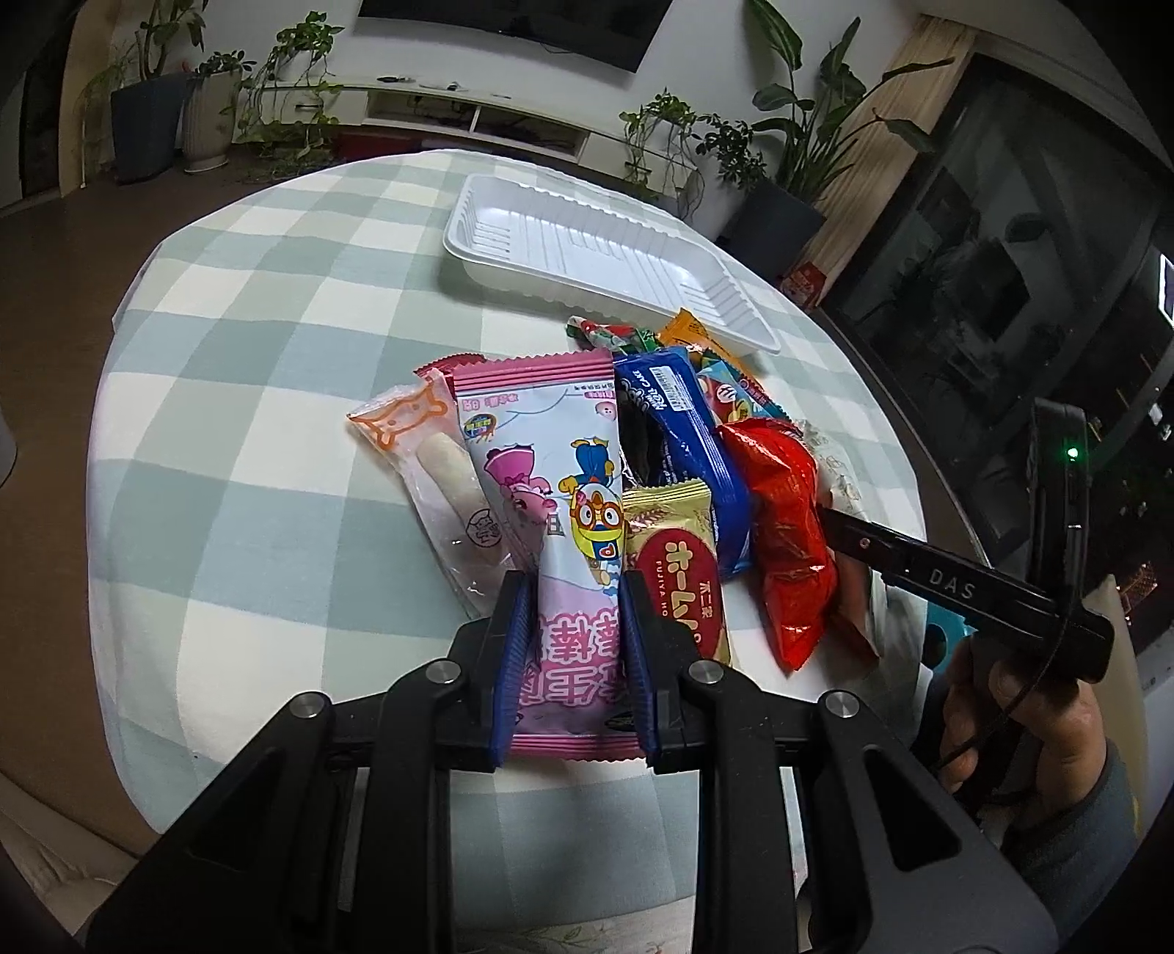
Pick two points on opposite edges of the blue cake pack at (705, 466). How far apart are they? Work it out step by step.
Actual size ~ 11.0 cm
Endpoints: (645, 352), (748, 548)
Size in the image = sqrt((748 - 645)**2 + (548 - 352)**2) = 221 px
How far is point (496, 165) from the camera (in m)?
0.50
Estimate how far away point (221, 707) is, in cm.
10.2
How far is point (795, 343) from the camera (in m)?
0.45
